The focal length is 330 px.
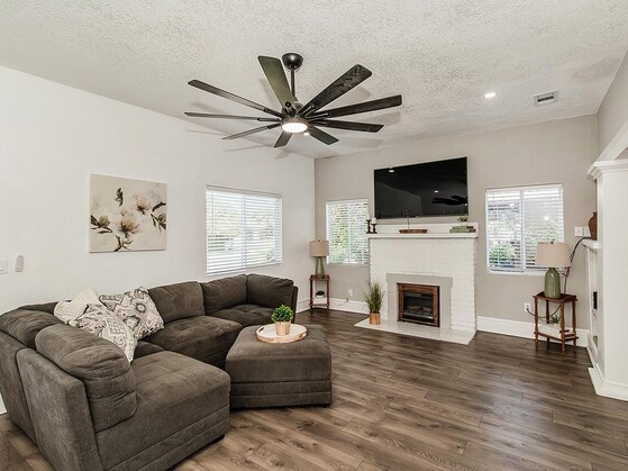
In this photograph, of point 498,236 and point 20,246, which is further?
point 498,236

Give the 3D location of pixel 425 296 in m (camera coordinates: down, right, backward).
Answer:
(0.97, 1.79, -5.23)

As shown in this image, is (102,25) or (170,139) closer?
(102,25)

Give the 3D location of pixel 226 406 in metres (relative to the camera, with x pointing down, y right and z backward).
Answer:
(1.23, -0.63, -2.39)

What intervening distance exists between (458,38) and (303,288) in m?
4.78

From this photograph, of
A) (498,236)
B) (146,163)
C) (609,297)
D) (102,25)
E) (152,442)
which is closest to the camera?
(152,442)

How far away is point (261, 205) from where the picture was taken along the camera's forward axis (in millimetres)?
5584

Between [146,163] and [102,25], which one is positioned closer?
[102,25]

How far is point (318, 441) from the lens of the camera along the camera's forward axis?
2.34 metres

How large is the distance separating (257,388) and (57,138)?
302cm

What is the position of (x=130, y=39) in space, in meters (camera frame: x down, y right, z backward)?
(-1.49, -1.39, -2.54)

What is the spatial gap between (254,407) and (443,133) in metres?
4.39

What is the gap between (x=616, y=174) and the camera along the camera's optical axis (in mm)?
2881

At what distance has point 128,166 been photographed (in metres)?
3.77

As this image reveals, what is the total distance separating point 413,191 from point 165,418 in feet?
15.0

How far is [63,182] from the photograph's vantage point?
3.27 metres

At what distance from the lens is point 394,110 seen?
400 cm

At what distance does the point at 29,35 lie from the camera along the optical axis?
2.49 metres

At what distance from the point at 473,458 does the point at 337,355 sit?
198cm

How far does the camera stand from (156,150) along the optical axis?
4.04 m

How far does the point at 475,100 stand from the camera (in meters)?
3.69

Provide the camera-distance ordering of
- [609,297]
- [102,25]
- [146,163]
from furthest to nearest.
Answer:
[146,163], [609,297], [102,25]

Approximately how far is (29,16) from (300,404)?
3.47 metres
